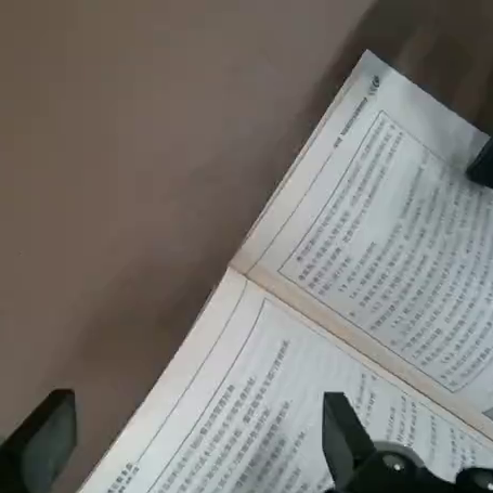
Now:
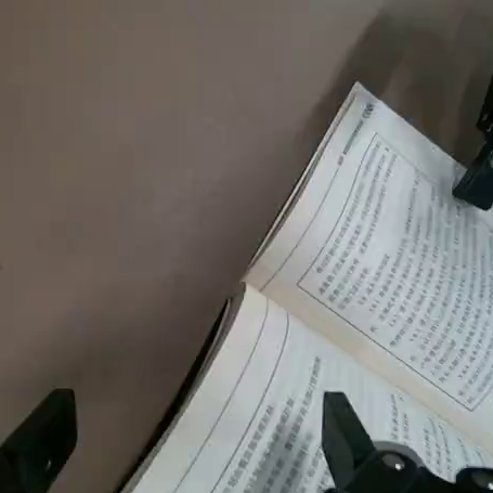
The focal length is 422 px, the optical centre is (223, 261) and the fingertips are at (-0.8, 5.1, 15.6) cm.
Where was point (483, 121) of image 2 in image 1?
out of view
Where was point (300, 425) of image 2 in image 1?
[259, 403]
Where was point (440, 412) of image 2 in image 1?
[418, 391]
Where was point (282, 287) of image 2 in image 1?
[264, 273]
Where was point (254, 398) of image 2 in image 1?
[215, 379]
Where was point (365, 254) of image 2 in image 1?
[350, 242]
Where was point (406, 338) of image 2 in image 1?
[388, 324]
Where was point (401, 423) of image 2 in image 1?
[365, 401]
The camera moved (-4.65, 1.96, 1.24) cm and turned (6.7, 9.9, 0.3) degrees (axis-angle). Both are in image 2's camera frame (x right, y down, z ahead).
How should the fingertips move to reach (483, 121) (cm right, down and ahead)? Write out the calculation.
Same point in image 1: out of view, so can't triangulate
Estimated depth ≈ 26.6 cm
Right of the camera ≈ 16.6 cm
Down from the camera ≈ -8.9 cm
From the fingertips = (right, down, depth) − fingertips = (16.6, -8.9, 26.6) − (-0.8, 5.1, 15.6) = (17.4, -14.0, 11.0) cm
Would the fingertips close on that exact spot? no
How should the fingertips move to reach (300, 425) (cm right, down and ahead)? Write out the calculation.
Same point in image 1: (259, 403)
Lens distortion: small
Without the rotation = (259, 403) rotated by (-6.7, -9.9, -0.3) degrees = (187, 461)
Disparity in x = 187 − 300 = -113 px
Pixels from centre = 187 − 223 = -36 px
Depth = (focal length × move right − pixels from centre × move ahead) ÷ disparity = (422 × (-4.65) − (-36) × 1.24) ÷ (-113) = (-1962.3 − (-44.64)) ÷ (-113) = -1917.66 ÷ (-113) = 17.0 cm
Right of the camera = (x − centre x) × depth ÷ focal length = (300 − 223) × 17.0 ÷ 422 = 3.1 cm
Down from the camera = (y − centre y) × depth ÷ focal length = (425 − 261) × 17.0 ÷ 422 = 6.6 cm
From the fingertips = (right, down, depth) − fingertips = (3.1, 6.6, 17.0) − (-0.8, 5.1, 15.6) = (3.9, 1.5, 1.4) cm
Would the fingertips close on that exact spot? maybe
